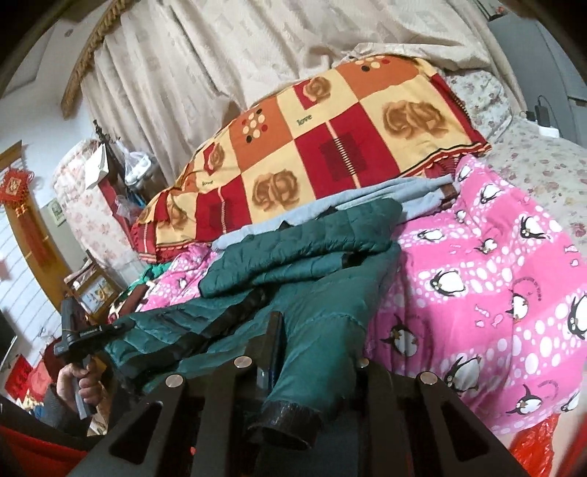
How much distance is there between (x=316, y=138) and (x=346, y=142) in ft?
0.36

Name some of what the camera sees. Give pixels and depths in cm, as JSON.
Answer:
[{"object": "cluttered stand", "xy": [110, 173], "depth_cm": 112.5}]

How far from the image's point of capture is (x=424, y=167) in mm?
507

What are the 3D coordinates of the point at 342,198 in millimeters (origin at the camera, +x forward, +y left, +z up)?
(627, -135, 179)

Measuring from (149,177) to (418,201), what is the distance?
1596mm

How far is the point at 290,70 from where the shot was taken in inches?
28.39

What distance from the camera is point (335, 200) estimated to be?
25.08 inches

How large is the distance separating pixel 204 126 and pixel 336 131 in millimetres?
898

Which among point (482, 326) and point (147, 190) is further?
point (147, 190)

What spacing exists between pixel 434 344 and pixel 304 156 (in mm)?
670

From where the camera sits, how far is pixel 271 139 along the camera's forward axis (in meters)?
0.75

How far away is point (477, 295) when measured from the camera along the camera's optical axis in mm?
220

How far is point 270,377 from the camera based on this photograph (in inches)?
2.87

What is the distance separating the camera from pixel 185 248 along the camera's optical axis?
863mm

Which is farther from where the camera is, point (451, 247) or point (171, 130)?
point (171, 130)

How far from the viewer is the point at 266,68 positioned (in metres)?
0.75

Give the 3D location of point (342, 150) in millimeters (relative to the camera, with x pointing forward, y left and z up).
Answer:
(633, -144, 341)
